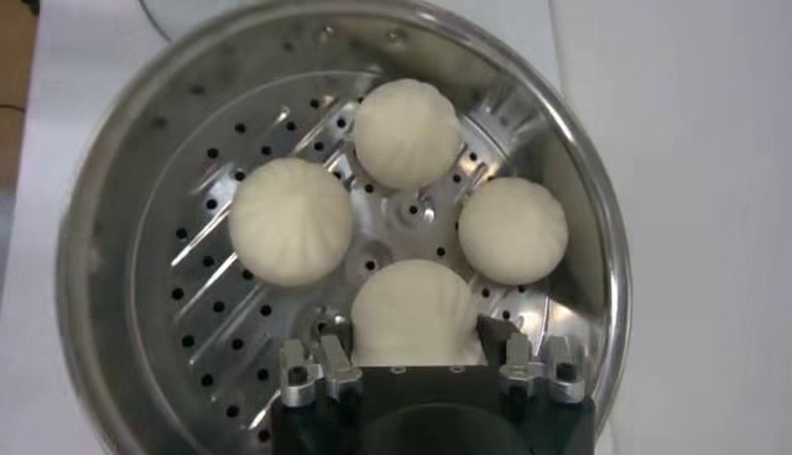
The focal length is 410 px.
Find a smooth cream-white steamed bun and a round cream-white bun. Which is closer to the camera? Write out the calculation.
Smooth cream-white steamed bun: at (290, 216), depth ≈ 21.6 cm
Round cream-white bun: at (512, 221), depth ≈ 27.2 cm
Comparison: 21.6 < 27.2
Closer: smooth cream-white steamed bun
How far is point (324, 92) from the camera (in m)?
0.291
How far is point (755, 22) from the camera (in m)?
0.539
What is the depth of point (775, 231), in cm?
53.6
